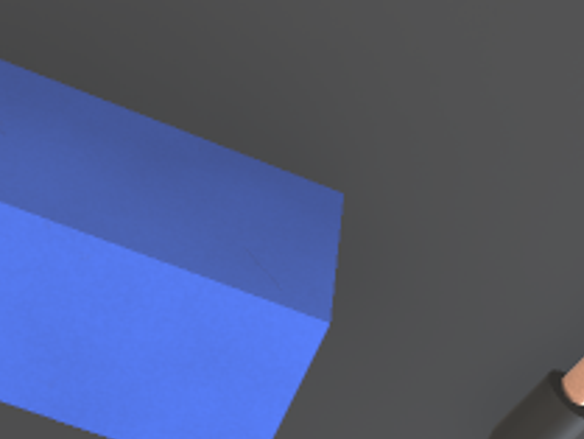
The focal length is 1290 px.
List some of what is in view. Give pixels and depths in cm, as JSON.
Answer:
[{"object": "block", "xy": [48, 253], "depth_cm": 17.0}, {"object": "plug", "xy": [577, 387], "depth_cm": 20.8}]

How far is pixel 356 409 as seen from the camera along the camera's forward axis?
22.4cm

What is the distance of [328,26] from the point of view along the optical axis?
190 millimetres

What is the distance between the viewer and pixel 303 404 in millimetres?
224

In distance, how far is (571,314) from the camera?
211 mm

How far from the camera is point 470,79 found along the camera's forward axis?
19.2 cm
